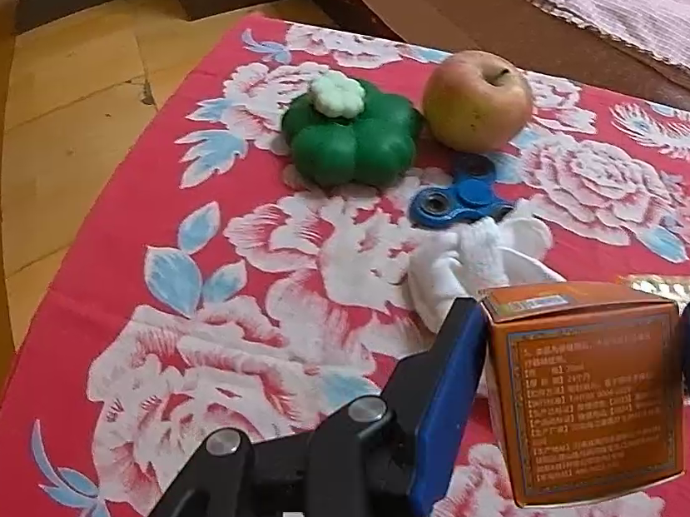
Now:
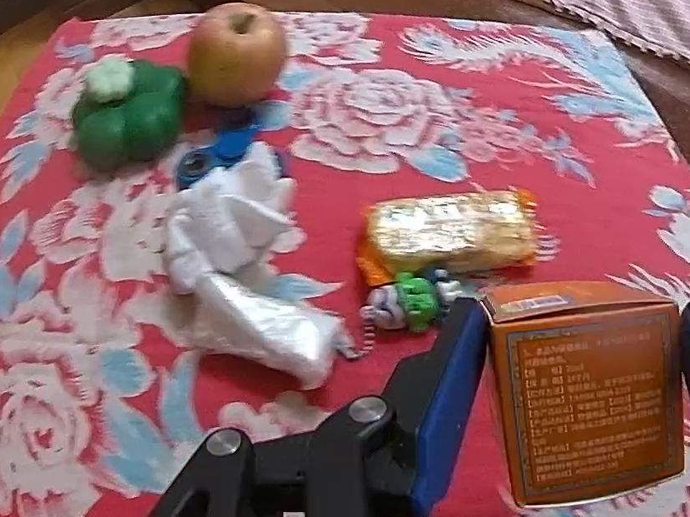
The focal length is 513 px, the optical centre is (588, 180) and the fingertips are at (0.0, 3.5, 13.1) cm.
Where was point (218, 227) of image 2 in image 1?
[491, 277]
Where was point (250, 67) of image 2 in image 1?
[502, 120]
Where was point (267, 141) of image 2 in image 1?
[505, 193]
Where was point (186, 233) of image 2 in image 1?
[457, 277]
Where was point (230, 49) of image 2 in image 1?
[486, 99]
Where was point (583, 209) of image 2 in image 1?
out of view
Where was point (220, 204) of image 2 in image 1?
[497, 255]
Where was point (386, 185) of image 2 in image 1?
[621, 257]
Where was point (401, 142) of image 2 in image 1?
[629, 218]
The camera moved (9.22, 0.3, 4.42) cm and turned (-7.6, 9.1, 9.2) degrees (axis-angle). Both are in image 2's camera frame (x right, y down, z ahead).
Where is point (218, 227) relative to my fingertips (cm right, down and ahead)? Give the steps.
Same point in image 1: (491, 277)
Lens distortion: too large to triangulate
Depth ≈ 18.9 cm
Right of the camera ≈ -16.9 cm
Down from the camera ≈ 2.1 cm
From the fingertips = (right, down, depth) - fingertips = (-16.9, 2.1, 18.9) - (0.0, 3.5, 13.1) = (-16.9, -1.4, 5.8) cm
Between the fingers? no
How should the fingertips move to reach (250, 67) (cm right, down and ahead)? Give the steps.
Same point in image 1: (502, 120)
Lens distortion: too large to triangulate
Depth ≈ 25.4 cm
Right of the camera ≈ -20.3 cm
Down from the camera ≈ -6.8 cm
From the fingertips = (right, down, depth) - fingertips = (-20.3, -6.8, 25.4) - (0.0, 3.5, 13.1) = (-20.3, -10.3, 12.3) cm
Between the fingers? no
